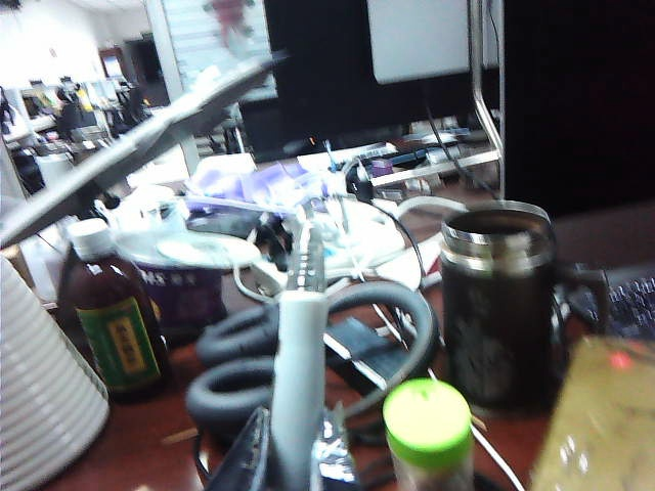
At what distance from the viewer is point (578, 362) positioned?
11.31 inches

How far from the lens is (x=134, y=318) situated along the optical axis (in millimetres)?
426

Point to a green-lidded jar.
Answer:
[430, 435]

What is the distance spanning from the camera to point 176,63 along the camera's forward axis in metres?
2.286

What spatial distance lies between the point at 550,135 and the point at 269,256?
386 mm

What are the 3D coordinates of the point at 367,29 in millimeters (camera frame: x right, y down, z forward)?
(60, -373, 811)

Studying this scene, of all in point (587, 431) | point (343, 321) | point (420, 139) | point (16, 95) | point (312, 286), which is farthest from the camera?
point (16, 95)

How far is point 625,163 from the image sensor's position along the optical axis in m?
0.381

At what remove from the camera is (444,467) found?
0.264 meters

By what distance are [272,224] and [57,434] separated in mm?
388

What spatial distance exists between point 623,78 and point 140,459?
0.484 m

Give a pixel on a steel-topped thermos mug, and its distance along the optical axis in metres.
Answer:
(496, 301), 0.329 metres

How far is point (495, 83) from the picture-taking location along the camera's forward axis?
85.1cm

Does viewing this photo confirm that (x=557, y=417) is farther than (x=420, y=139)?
No

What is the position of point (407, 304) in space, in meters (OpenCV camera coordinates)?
(0.072, 0.058, 0.448)

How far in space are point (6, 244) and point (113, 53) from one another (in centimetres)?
527.2

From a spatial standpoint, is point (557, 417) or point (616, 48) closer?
point (557, 417)

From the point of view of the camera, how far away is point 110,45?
4881 mm

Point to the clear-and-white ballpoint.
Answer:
[299,358]

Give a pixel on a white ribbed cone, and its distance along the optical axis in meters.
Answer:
(41, 393), 0.375 meters

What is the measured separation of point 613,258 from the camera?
41.5cm
